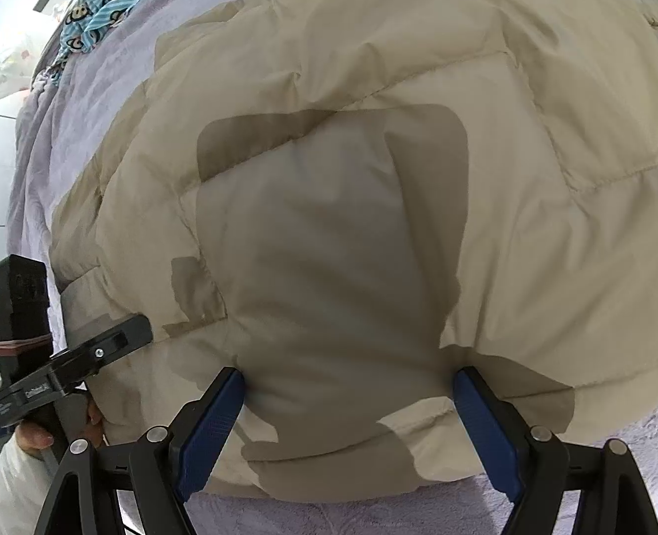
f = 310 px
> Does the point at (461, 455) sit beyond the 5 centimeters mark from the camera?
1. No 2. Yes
2. Yes
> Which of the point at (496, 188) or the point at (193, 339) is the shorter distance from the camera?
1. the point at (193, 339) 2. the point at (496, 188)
2. the point at (496, 188)
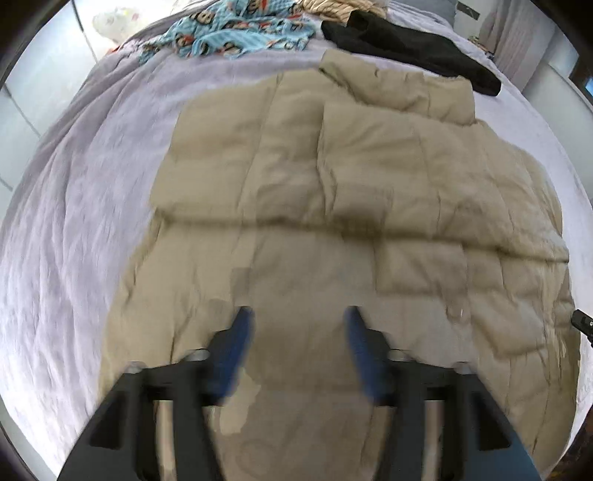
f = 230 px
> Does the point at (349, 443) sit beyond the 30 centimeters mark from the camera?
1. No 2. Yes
1. No
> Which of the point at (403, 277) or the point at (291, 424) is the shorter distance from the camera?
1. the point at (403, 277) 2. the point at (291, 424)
2. the point at (291, 424)
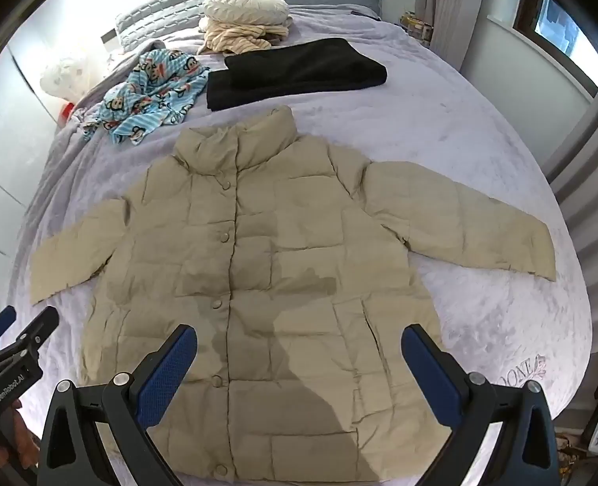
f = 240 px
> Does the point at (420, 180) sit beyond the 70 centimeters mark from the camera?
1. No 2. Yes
1. No
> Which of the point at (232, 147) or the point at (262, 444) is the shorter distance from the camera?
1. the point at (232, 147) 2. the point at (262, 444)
2. the point at (262, 444)
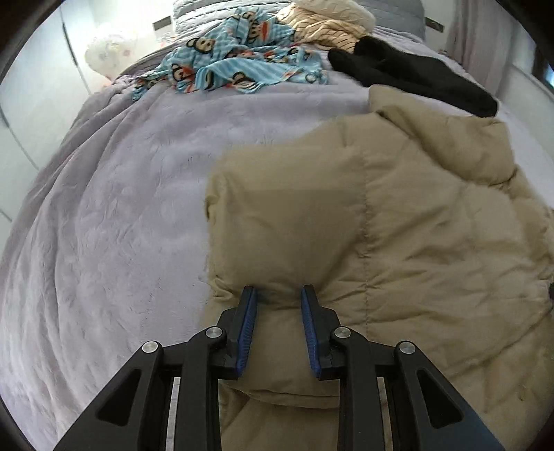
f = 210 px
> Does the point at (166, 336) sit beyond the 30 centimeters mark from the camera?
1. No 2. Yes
1. No
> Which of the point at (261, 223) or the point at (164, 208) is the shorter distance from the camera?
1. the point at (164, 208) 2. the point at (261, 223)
2. the point at (261, 223)
